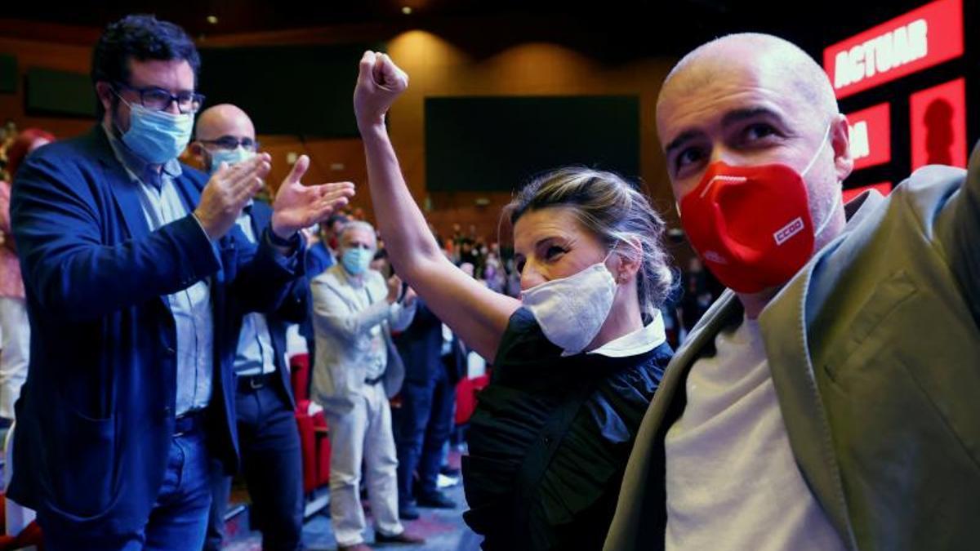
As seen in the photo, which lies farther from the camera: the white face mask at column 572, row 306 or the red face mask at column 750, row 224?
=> white face mask
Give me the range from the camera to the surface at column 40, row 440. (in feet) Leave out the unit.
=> 5.5
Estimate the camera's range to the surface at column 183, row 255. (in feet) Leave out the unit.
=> 5.5
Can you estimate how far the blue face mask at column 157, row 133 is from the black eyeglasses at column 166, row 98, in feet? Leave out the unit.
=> 0.2
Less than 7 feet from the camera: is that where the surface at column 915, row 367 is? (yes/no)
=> Yes.
